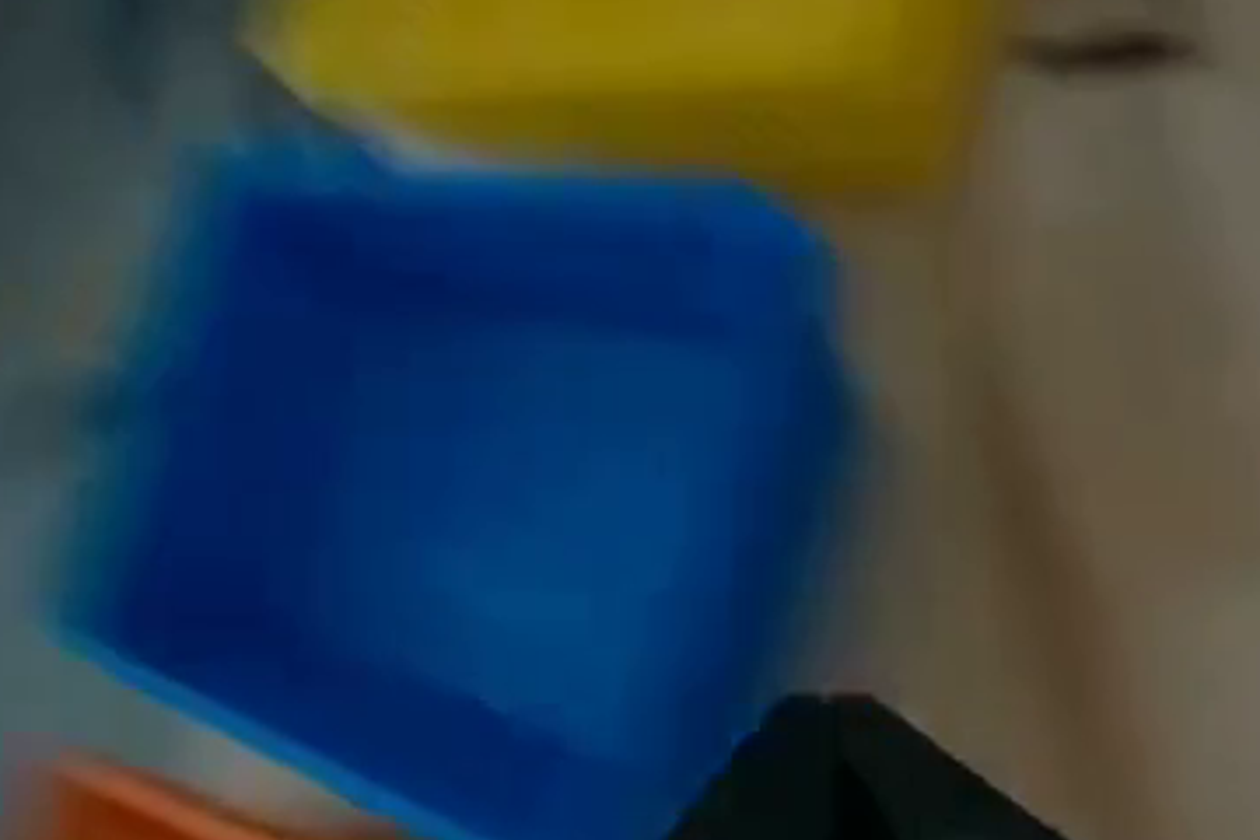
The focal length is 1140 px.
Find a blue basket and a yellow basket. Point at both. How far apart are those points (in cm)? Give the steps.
Blue basket: at (463, 491), depth ≈ 26.4 cm
Yellow basket: at (820, 61), depth ≈ 22.9 cm
Gap across the image ≈ 11.7 cm
Depth gap = 26.4 - 22.9 = 3.5 cm
Distance = √(gap across the image² + depth gap²) = √(11.7² + 3.5²) = 12.2 cm
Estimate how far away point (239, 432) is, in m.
0.26
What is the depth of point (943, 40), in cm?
24.6
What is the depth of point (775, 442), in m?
0.20
